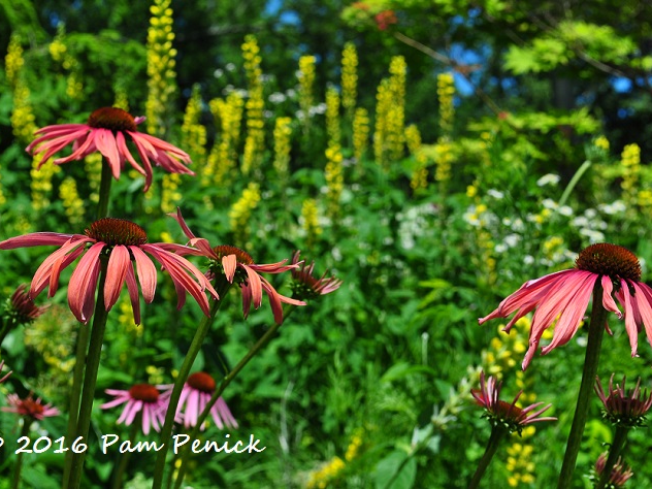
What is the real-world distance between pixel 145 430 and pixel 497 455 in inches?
64.7

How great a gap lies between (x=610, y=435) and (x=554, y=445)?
0.22 metres

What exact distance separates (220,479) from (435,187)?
3010 millimetres

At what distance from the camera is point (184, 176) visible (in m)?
3.83

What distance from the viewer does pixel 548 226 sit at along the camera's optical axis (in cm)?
300

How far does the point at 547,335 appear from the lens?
2.42 meters

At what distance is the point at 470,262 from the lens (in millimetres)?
4450

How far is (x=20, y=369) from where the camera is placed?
270cm

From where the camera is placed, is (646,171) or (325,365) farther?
(646,171)

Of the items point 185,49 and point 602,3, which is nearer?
point 602,3

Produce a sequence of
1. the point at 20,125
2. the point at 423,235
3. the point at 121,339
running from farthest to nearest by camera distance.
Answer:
the point at 423,235, the point at 20,125, the point at 121,339

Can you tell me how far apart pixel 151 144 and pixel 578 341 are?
243 centimetres

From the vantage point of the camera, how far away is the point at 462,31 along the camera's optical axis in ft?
24.4

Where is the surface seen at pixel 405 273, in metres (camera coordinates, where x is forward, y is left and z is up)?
(5.04, -0.55, -0.20)

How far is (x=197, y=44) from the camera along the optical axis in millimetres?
27260

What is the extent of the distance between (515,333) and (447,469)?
3.44ft

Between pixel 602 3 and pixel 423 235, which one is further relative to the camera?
pixel 602 3

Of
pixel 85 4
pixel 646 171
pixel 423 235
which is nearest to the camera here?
pixel 423 235

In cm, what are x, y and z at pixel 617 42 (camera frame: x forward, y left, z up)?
(626, -249, 173)

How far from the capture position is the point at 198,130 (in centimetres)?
503

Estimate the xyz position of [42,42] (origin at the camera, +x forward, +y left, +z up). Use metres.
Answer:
(8.54, 3.28, 2.34)

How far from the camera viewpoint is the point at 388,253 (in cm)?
444

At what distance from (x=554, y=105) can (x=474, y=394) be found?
8061 millimetres
